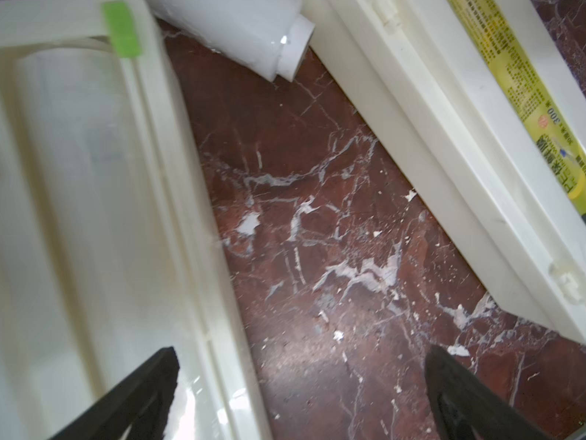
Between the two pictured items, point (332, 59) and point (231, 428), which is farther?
point (332, 59)

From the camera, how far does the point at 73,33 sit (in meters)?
0.117

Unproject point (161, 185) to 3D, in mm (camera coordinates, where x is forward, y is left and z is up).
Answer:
(126, 66, 16)

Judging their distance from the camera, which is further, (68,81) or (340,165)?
(340,165)

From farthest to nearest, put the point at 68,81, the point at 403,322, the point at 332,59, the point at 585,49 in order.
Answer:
the point at 585,49, the point at 403,322, the point at 332,59, the point at 68,81

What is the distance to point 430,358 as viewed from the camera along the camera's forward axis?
0.090 m

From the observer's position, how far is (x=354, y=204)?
22.9cm

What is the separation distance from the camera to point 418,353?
0.243m

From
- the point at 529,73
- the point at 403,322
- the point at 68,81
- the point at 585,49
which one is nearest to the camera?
the point at 68,81

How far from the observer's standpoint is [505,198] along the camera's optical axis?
0.542 ft

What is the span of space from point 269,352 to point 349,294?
0.281 ft

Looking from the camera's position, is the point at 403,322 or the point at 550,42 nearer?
the point at 550,42

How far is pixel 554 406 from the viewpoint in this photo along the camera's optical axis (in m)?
0.275

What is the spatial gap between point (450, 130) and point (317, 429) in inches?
9.96

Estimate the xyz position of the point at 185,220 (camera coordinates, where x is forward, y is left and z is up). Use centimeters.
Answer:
(12.9, 5.5, 0.0)

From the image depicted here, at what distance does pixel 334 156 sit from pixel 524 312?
22.2 cm

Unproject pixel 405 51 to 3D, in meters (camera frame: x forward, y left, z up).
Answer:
(0.150, -0.069, 0.097)

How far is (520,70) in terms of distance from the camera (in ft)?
0.506

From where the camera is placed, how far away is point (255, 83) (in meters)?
0.212

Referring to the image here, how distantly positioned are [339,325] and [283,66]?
0.206 meters

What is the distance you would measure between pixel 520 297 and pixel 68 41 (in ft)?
1.151

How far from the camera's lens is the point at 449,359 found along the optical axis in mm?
82

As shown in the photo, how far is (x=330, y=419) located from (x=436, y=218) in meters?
0.203
